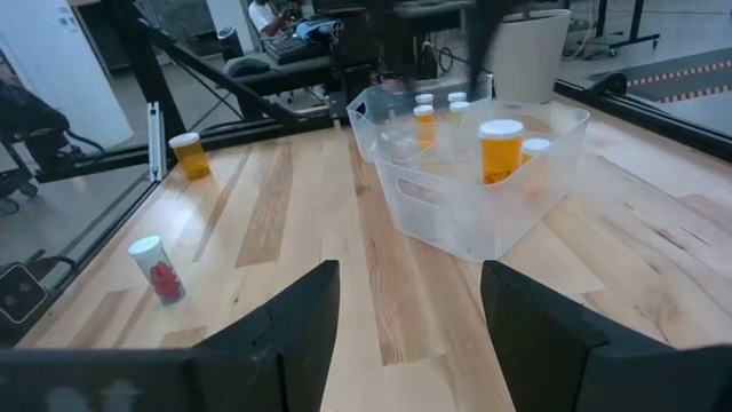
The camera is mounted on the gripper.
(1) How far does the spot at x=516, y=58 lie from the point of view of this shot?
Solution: Approx. 61.8 cm
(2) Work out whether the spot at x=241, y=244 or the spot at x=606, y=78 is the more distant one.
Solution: The spot at x=606, y=78
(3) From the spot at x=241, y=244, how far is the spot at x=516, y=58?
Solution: Approx. 53.1 cm
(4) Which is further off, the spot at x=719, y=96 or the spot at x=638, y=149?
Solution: The spot at x=719, y=96
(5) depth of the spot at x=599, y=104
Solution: Approx. 59.7 cm
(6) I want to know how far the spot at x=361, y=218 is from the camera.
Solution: Approx. 42.8 cm
